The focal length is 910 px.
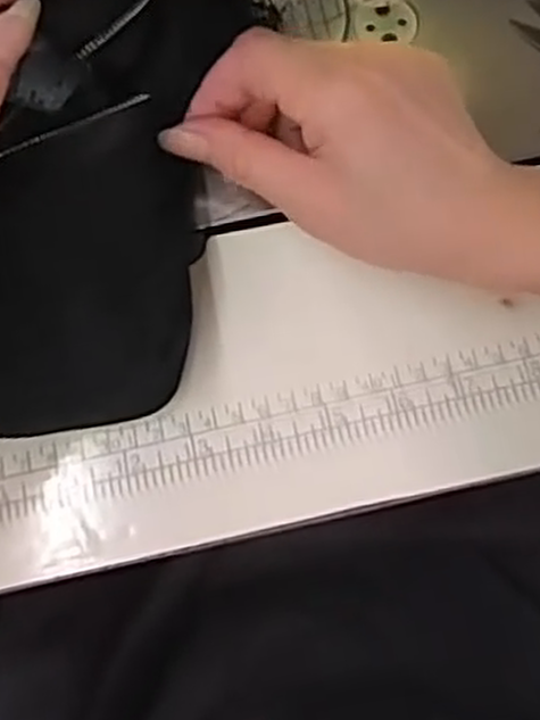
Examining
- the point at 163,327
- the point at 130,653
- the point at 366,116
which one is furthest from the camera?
the point at 130,653

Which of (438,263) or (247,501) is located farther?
(247,501)

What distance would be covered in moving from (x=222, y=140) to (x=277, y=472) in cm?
12.5

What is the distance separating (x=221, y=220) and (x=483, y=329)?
112mm

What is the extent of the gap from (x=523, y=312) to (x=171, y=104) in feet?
0.51

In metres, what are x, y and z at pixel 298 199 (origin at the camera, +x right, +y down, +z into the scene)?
(0.010, -0.057, 0.316)

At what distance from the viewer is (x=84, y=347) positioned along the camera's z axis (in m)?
0.32

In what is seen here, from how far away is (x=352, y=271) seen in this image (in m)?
0.35

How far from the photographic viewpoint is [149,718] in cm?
49.7

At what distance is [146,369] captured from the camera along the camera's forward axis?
32.2cm

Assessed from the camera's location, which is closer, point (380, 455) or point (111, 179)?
point (111, 179)

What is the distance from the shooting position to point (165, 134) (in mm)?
330

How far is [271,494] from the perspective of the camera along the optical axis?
0.35 m

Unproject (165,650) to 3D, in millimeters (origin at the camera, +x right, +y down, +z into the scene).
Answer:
(-54, 149, 513)

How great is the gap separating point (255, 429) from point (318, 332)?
0.04 m

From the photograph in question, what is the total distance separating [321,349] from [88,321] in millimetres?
90

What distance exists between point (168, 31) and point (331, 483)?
0.585 ft

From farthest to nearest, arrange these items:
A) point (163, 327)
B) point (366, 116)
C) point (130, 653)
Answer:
point (130, 653) > point (163, 327) > point (366, 116)

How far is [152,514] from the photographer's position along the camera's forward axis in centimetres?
35.1

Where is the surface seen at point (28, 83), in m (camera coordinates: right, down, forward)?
(-0.078, -0.089, 0.288)

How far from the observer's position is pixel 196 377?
0.36 m

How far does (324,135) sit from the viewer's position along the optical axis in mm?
301

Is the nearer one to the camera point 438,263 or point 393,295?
point 438,263
